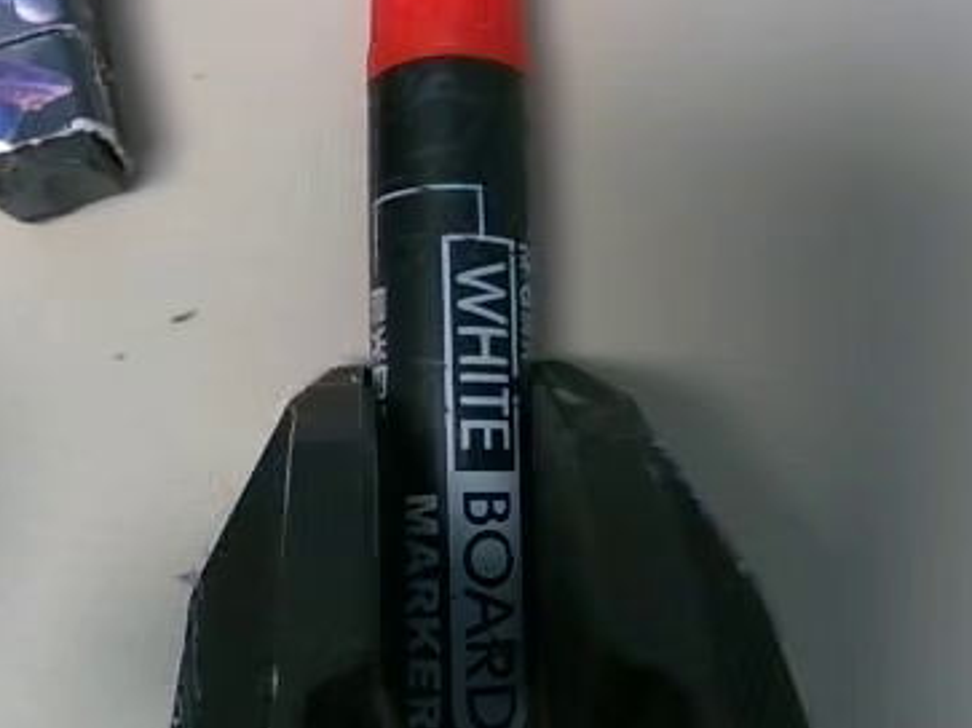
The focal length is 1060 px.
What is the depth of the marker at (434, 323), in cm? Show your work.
True size ≈ 1.6 cm
Endpoints: (370, 323), (528, 323)
Size in pixels = 528 − 370 = 158 px
Distance from the camera = focal length × true size / size in pixels = 1060 × 1.6 / 158 = 10.7 cm
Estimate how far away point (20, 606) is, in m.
0.120
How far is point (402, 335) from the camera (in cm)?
10.6
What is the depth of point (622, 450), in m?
0.097
